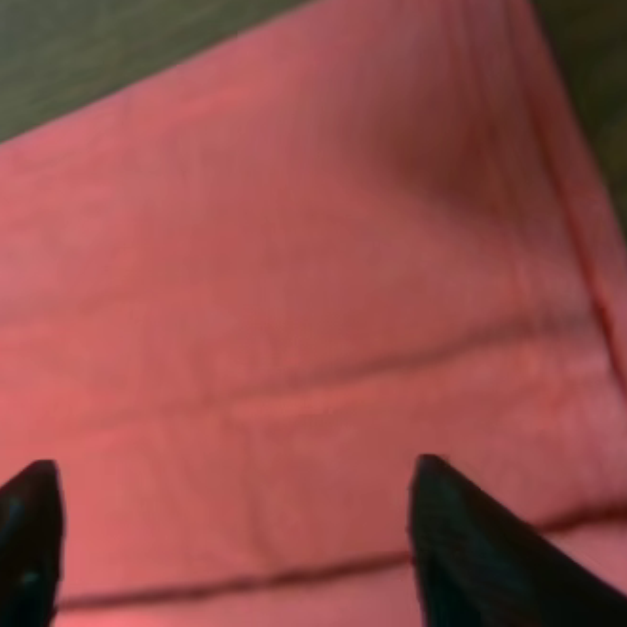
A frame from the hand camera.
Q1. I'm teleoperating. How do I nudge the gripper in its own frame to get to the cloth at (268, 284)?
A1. Right 0.013 m; down 0.028 m; forward 0.145 m.

